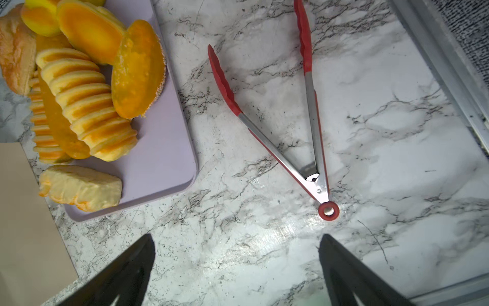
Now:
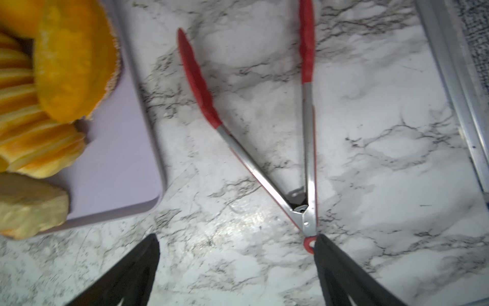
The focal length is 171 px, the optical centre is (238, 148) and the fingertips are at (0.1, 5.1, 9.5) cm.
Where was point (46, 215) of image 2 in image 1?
[108, 194]
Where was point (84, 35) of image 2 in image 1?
[146, 55]
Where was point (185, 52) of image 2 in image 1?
[213, 61]
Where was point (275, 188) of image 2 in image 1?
[290, 164]
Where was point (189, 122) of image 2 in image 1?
[216, 116]
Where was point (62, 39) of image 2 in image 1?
[132, 59]
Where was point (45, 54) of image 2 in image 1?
[120, 70]
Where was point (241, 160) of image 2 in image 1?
[260, 141]
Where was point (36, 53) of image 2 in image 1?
[114, 70]
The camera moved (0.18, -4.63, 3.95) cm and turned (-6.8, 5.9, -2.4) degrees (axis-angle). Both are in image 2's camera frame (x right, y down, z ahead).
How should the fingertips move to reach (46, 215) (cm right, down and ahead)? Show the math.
In image 1: (108, 194)
Lens distortion: small
With the camera's turn undone = (108, 194) rotated by (6.8, -5.9, 2.4) degrees = (80, 170)
Parallax in y = 170 - 215 = -45 px
Pixels from centre = 170 - 148 = 22 px
Depth = (focal length * move down - pixels from centre * move ahead) / parallax = (171 * (-4.63) - 22 * 3.95) / (-45) = (-791.73 - 86.9) / (-45) = -878.63 / (-45) = 19.5 cm
Right of the camera: about -21.8 cm
Down from the camera: about 7.1 cm
Offset = (right, down, depth) - fingertips = (-21.8, 7.1, 19.5) - (0.1, 5.1, 9.5) = (-21.9, 2.0, 10.0) cm
Between the fingers? no
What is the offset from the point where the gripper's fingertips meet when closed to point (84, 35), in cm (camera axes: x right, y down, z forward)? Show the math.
In image 1: (146, 55)
Lens distortion: small
With the camera's turn undone = (146, 55) rotated by (6.8, -5.9, 2.4) degrees = (118, 14)
Parallax in x = 118 - 84 = 34 px
Pixels from centre = 118 - 238 = -120 px
Depth = (focal length * move right - pixels from centre * move ahead) / parallax = (171 * 0.18 - (-120) * 3.95) / 34 = (30.78 - (-474)) / 34 = 504.78 / 34 = 14.8 cm
Right of the camera: about -13.4 cm
Down from the camera: about -9.1 cm
Offset = (right, down, depth) - fingertips = (-13.4, -9.1, 14.8) - (0.1, 5.1, 9.5) = (-13.5, -14.2, 5.3) cm
Between the fingers? no
